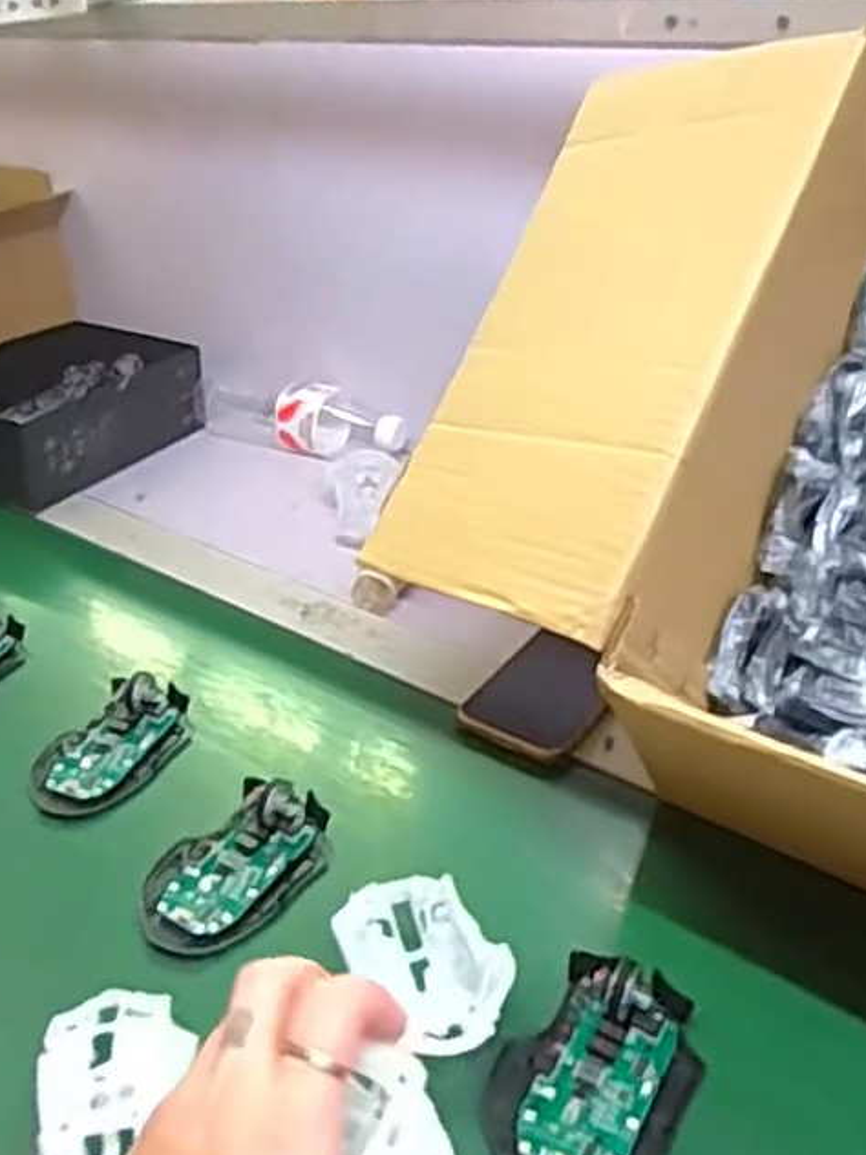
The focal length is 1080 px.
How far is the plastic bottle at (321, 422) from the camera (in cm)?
108.1
